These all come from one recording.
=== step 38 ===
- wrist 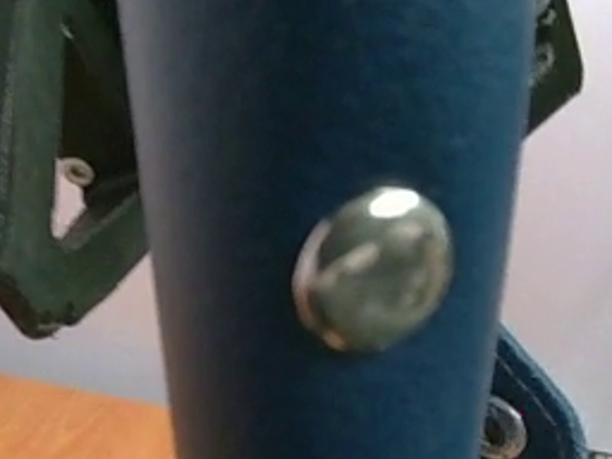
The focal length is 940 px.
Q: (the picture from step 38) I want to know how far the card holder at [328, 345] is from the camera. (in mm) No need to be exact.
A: approx. 39 mm
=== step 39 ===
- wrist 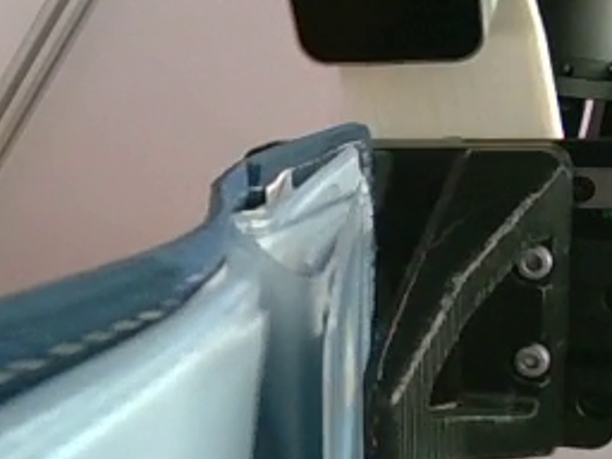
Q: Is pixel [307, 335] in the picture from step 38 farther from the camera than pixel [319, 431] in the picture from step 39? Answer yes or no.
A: no
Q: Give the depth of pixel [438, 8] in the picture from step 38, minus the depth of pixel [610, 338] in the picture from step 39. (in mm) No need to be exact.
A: -177 mm
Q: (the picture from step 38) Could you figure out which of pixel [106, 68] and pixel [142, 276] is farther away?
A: pixel [142, 276]
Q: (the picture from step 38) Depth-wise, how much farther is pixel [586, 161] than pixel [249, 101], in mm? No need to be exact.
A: approx. 720 mm
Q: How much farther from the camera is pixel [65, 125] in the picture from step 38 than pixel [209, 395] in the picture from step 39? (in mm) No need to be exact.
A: 98 mm
